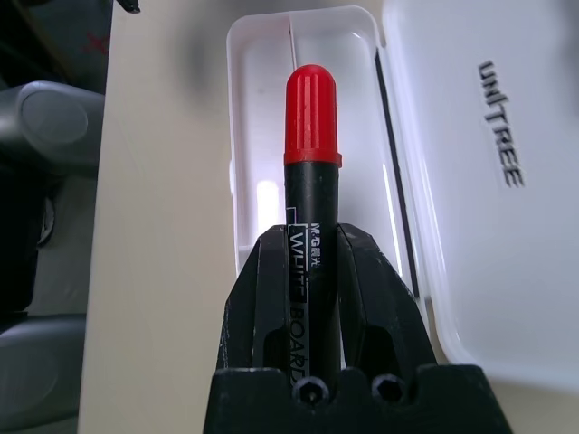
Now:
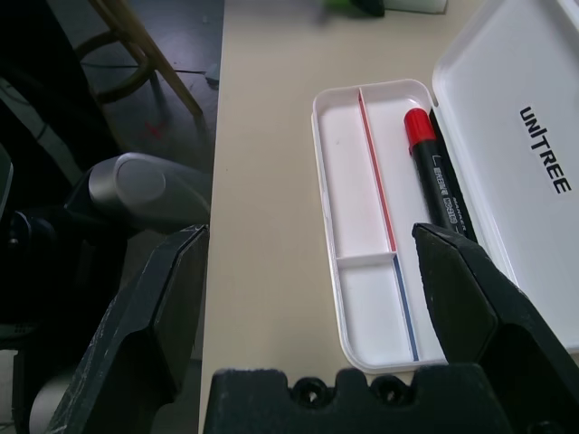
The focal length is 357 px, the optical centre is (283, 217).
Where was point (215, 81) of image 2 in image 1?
out of view
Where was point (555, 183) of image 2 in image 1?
[506, 170]
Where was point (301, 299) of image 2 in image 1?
[202, 290]
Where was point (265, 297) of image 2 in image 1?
[160, 286]
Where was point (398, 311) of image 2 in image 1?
hidden
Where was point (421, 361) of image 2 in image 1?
hidden
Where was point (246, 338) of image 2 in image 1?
[136, 335]
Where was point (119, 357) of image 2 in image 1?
on the gripper
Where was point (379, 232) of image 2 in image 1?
hidden
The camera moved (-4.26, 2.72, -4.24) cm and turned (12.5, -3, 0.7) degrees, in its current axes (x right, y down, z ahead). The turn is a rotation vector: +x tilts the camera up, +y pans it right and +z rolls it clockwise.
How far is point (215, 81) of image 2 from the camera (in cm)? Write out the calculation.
In image 1: out of view, so can't triangulate
Estimated depth ≈ 140.3 cm
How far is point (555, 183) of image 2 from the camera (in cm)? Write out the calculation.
In image 1: (506, 170)
Lens distortion: small
With the camera's turn undone = (506, 170) rotated by (-12.5, 3, -0.7) degrees = (531, 245)
Disparity in y = 245 − 183 = 62 px
Pixels from centre = 245 − 217 = 28 px
Depth = (focal length × move down − pixels from centre × move ahead) / disparity = (357 × 2.72 − 28 × (-4.24)) / 62 = (971.04 − (-118.72)) / 62 = 1089.76 / 62 = 17.6 cm
